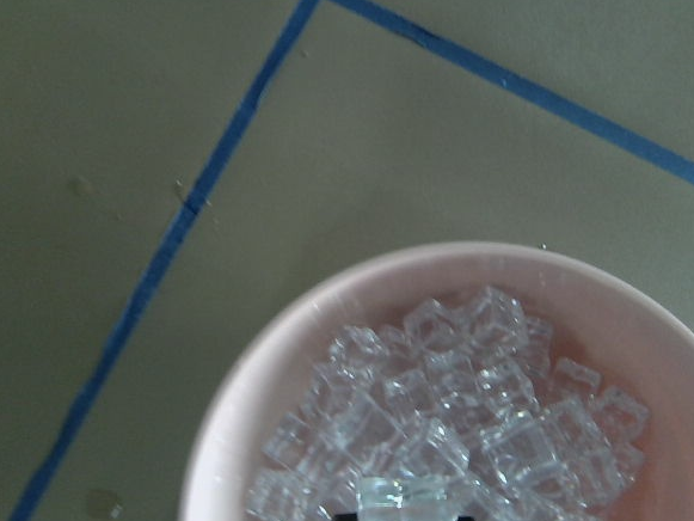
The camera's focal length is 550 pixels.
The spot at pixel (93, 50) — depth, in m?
0.312 meters.
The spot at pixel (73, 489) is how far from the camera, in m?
0.295 meters.
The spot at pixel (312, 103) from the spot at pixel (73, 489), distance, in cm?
24.1 centimeters.
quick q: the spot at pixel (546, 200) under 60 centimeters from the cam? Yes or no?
Yes.
